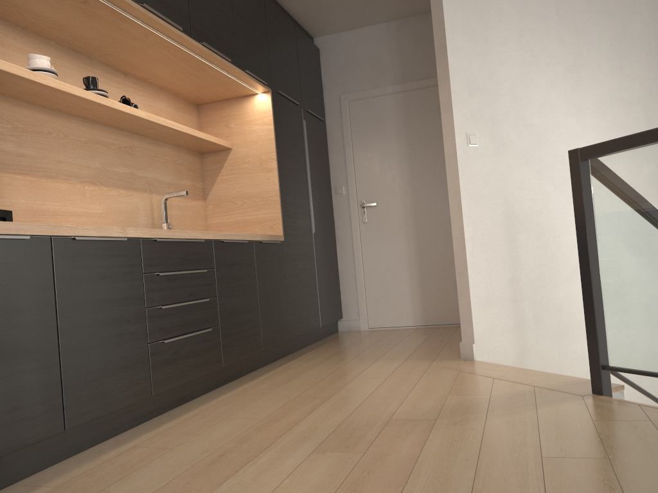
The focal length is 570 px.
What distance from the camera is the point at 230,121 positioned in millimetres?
4145

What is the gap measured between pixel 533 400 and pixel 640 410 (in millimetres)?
394

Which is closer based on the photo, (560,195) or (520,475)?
(520,475)

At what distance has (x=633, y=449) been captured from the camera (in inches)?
66.1

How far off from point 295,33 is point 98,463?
368 cm

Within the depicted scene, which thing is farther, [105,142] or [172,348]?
[105,142]

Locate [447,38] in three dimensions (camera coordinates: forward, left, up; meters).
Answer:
(3.29, -0.69, 1.21)

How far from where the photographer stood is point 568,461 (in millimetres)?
1624

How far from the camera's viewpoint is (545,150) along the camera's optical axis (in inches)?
141

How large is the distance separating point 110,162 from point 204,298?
39.5 inches

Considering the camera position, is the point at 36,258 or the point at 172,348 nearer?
the point at 36,258

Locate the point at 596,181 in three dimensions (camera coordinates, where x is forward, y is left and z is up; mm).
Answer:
(2267, -1065, 257)

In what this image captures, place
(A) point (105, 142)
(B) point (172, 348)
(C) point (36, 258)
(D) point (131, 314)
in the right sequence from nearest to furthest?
(C) point (36, 258) → (D) point (131, 314) → (B) point (172, 348) → (A) point (105, 142)

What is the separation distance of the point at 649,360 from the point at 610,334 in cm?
18

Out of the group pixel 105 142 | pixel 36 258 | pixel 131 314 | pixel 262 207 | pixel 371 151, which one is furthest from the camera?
pixel 371 151

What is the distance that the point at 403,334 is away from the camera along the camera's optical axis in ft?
15.0

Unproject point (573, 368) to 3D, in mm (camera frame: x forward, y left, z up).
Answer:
(3573, -1533, -768)

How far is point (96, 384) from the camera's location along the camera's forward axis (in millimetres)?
2163

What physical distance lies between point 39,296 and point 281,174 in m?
2.35

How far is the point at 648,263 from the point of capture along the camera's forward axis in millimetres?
2097

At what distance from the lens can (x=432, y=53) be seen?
4.90 meters

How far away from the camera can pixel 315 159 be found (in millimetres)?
4838

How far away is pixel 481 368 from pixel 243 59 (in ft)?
7.83
